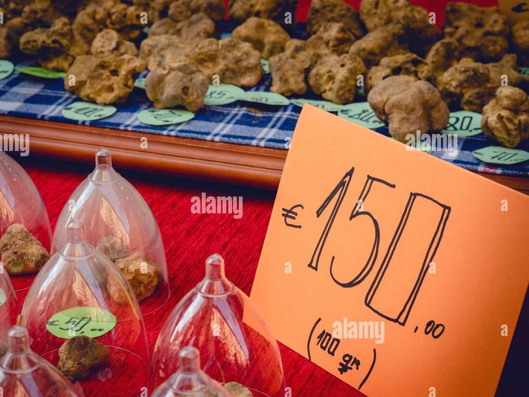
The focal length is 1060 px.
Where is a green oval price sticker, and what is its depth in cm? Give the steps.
Position in the image: (81, 322)
Endpoints: (45, 325), (116, 319)
Size in the image = sqrt((116 - 45)^2 + (325 - 319)^2) = 71 px
Physical size: about 4.2 cm
Depth = focal length * physical size / size in the image = 1060 * 4.2 / 71 = 62.7 cm
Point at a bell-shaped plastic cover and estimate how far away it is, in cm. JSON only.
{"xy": [92, 321], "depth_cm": 63.1}
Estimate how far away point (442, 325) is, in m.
0.581
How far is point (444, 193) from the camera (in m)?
0.584
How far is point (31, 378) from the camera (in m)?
0.513
